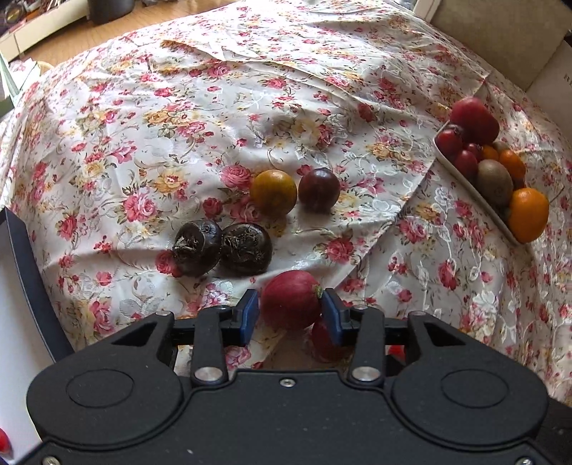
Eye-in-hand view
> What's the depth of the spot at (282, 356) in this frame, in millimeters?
168 millimeters
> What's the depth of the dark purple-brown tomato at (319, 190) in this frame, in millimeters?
209 millimeters
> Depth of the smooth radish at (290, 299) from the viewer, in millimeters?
141 millimeters
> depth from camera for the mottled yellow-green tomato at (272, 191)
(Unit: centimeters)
19.8 centimeters
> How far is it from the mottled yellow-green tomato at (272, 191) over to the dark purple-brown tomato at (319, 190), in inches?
1.5 inches
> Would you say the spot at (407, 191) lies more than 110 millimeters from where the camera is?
Yes
